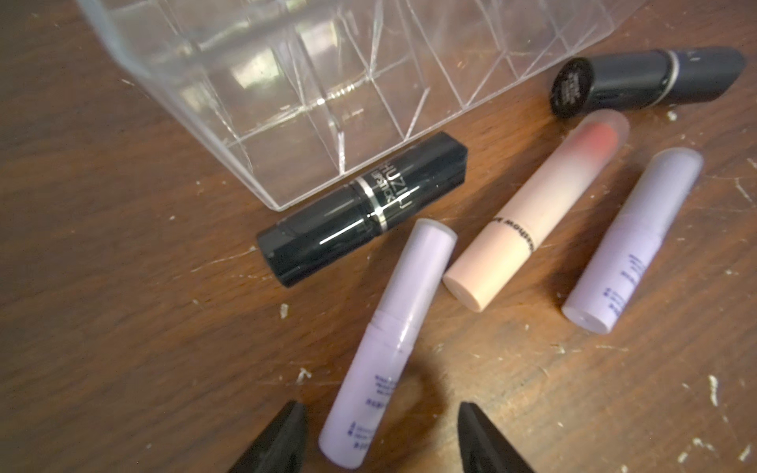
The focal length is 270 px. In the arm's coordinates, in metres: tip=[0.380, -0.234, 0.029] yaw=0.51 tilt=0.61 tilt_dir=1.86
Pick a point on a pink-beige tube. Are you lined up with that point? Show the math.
Pink-beige tube: pixel (542, 201)
Spot straight below the gripper: (379, 407)
Error right in the image ~ 0.061 m
Error up in the image ~ 0.071 m
Image right, in the arm's axes = (cos(yaw), sin(yaw)) = (cos(0.51), sin(0.51)) = (0.873, 0.488)
Image up, in the arm's axes = (-sin(yaw), cos(yaw)) = (-0.488, 0.873)
Move = error right * image right + error up * image up = 0.061 * (0.873, 0.488) + 0.071 * (-0.488, 0.873) = (0.019, 0.092) m
New position = tip + move = (0.380, -0.234) + (0.019, 0.092) = (0.399, -0.142) m
Distance to move = sqrt(0.019**2 + 0.092**2) = 0.094 m
Lined up (within 0.02 m)? 0.094 >= 0.02, so no
